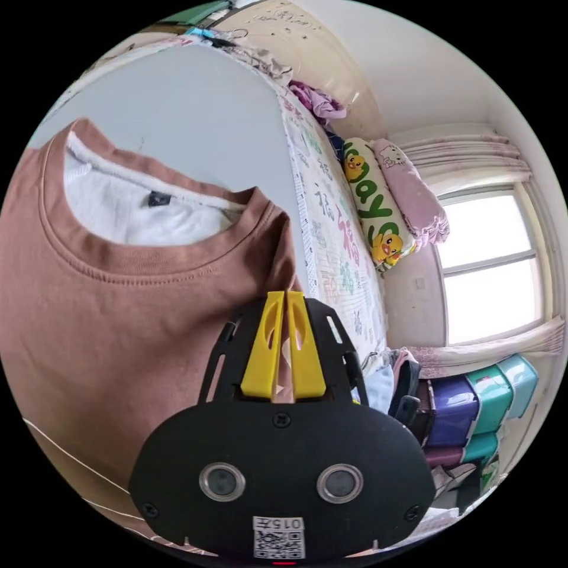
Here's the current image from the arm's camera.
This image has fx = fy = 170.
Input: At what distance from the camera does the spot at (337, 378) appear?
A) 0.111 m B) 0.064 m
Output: B)
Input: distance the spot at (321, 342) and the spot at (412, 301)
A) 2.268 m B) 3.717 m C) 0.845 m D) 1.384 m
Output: D)
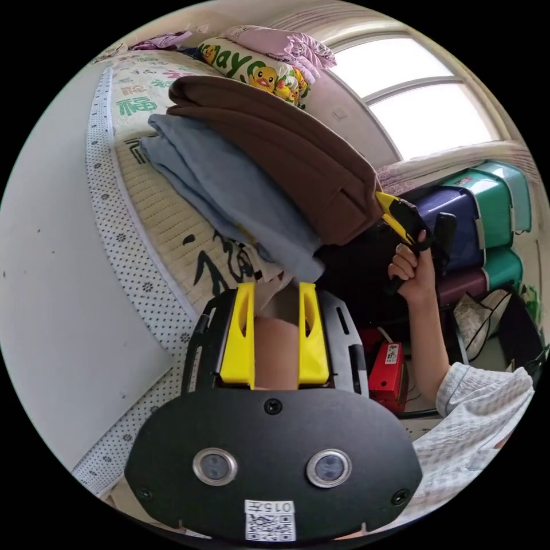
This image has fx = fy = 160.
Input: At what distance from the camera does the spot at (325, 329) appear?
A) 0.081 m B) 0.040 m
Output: A)
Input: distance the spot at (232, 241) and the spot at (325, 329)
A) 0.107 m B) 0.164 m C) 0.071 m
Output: B)
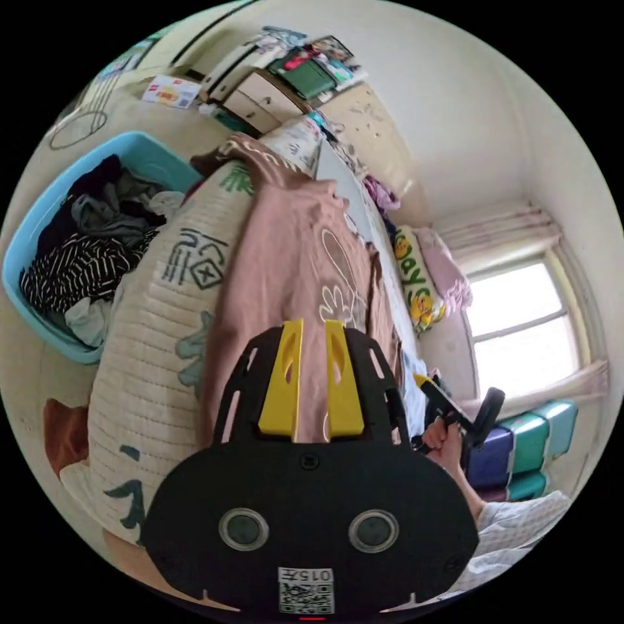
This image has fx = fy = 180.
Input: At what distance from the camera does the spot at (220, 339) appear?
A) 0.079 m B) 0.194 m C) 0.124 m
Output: C)
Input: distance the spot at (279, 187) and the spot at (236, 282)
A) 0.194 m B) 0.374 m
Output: A)
